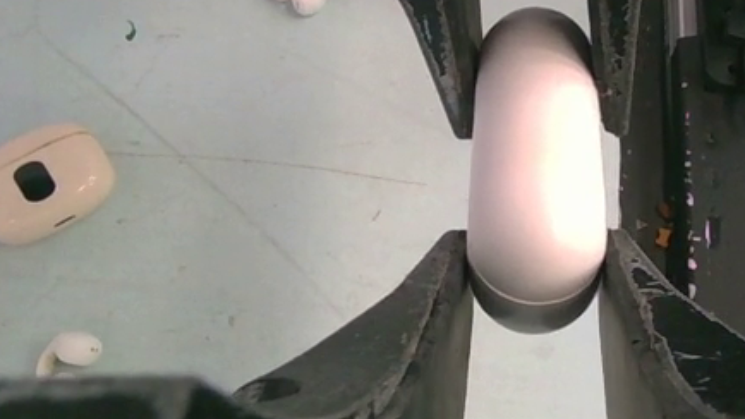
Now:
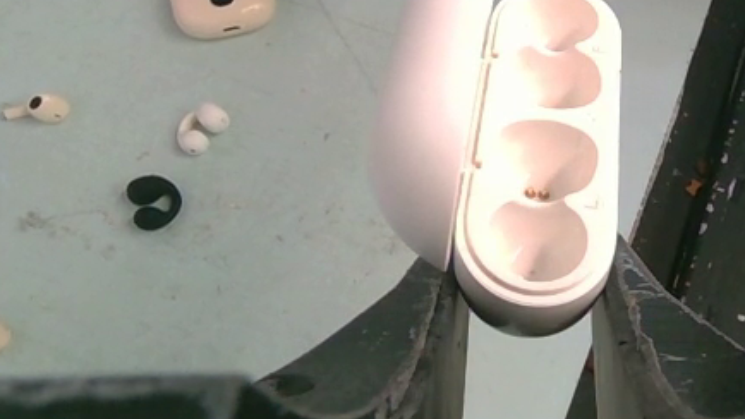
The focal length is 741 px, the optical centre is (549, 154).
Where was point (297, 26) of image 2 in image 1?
[149, 186]
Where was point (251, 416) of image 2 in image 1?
on the gripper
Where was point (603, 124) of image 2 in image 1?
moved
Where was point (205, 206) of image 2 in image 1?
out of view
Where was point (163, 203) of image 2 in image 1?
out of view
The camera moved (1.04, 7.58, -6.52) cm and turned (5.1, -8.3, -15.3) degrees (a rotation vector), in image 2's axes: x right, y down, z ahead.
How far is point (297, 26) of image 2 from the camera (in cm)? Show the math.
Same point in image 1: (149, 186)
Lens distortion: small
Corrected for the turn = (149, 186) rotated by (-5.1, 8.3, 15.3) degrees = (274, 161)
Shift in y = 161 − 26 = 135 px
Pixels from centre = 161 − 154 = 7 px
Depth = (focal length × move down − pixels from centre × move ahead) / shift = (741 × 7.58 − 7 × (-6.52)) / 135 = (5616.78 − (-45.64)) / 135 = 5662.42 / 135 = 41.9 cm
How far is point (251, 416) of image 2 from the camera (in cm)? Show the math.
Same point in image 1: it moves with the camera, so can't triangulate
Depth ≈ 4.0 cm
